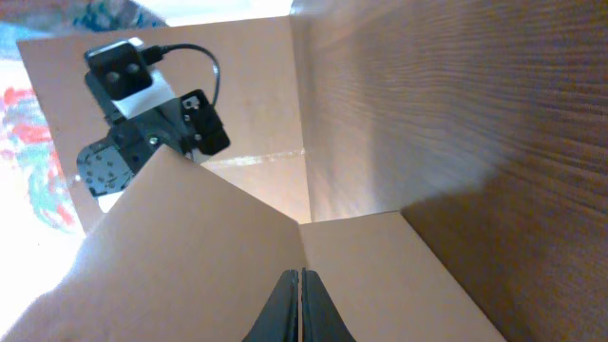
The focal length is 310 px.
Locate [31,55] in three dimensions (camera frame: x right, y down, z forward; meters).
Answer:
(-0.756, -0.321, 0.857)

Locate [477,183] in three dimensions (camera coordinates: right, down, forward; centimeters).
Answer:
(10.1, 0.8, 17.6)

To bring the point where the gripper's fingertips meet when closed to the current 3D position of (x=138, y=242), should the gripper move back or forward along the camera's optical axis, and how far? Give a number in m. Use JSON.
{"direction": "forward", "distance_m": 0.055}

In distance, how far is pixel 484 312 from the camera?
0.608 ft

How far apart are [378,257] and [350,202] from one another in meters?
0.247

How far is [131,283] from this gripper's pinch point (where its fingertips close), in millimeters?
80

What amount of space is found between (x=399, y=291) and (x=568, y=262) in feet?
0.323

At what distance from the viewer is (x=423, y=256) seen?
0.773ft

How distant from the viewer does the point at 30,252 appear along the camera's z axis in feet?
6.131

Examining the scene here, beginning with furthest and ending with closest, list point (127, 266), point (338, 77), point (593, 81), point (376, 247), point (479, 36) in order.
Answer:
1. point (338, 77)
2. point (376, 247)
3. point (479, 36)
4. point (127, 266)
5. point (593, 81)

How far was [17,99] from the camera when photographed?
1.647m

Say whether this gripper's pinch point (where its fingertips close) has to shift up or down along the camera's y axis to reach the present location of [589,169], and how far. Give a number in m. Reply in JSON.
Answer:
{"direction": "up", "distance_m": 0.035}

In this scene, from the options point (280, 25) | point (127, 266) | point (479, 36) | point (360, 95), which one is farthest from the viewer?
point (280, 25)

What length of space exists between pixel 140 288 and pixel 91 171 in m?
0.306

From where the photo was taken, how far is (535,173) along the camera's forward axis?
136 mm

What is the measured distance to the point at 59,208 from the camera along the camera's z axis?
71.82 inches

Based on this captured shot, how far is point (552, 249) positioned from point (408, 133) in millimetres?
140

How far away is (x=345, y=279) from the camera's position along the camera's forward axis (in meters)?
0.210

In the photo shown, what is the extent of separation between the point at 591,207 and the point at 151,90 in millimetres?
325

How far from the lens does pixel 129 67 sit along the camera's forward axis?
0.280 meters

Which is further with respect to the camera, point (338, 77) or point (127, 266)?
point (338, 77)

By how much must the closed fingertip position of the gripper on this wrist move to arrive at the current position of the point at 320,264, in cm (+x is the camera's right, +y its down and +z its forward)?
(1.4, 3.4, 12.9)

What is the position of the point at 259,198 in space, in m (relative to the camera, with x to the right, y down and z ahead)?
(-0.142, 0.096, 1.059)

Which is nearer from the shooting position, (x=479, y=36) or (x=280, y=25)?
(x=479, y=36)

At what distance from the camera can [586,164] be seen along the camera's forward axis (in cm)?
11.3

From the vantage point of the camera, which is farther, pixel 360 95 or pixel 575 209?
pixel 360 95

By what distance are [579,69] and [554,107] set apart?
17 mm
